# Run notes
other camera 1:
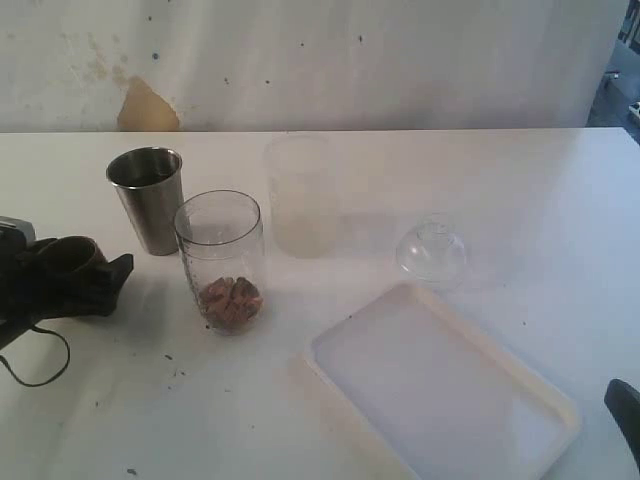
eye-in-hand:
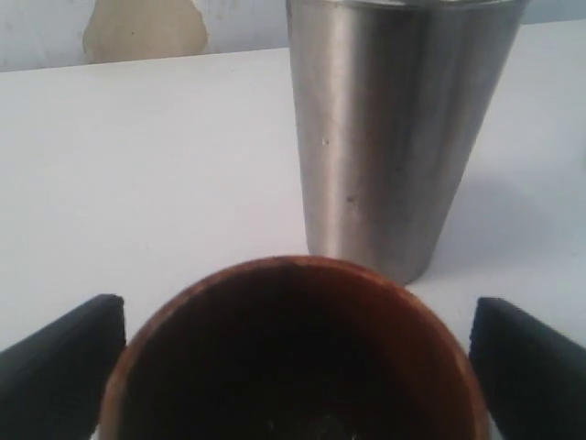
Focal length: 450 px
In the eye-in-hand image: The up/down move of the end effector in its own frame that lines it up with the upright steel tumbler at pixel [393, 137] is forty millimetres up.
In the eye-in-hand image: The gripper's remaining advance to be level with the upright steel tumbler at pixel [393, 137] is forty-two millimetres.
